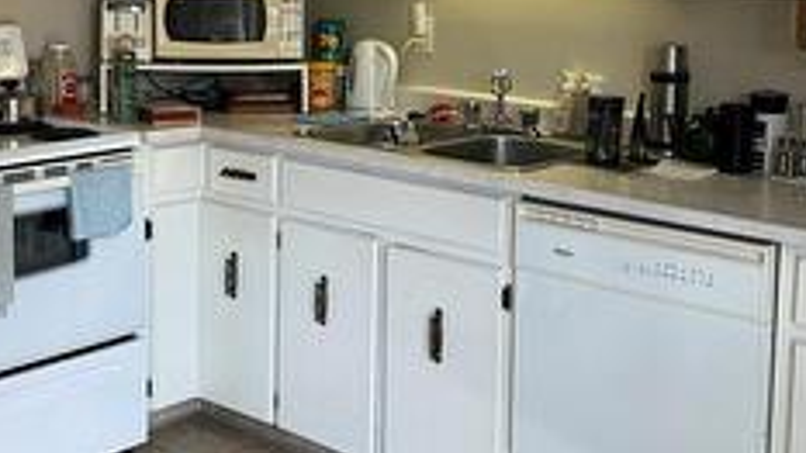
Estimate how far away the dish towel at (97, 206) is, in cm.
335.7
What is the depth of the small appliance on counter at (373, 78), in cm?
397.7
